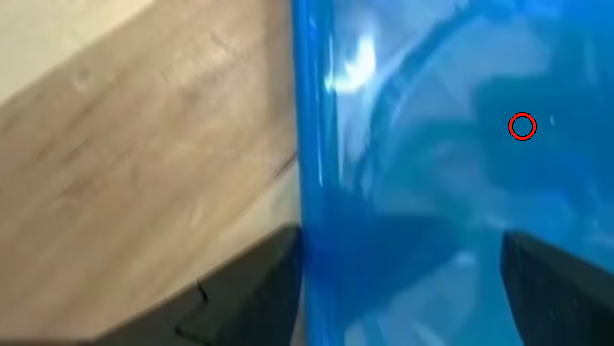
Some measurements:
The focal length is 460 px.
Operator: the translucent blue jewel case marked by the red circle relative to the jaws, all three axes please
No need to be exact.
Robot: Right 36 mm; up 21 mm; forward 38 mm
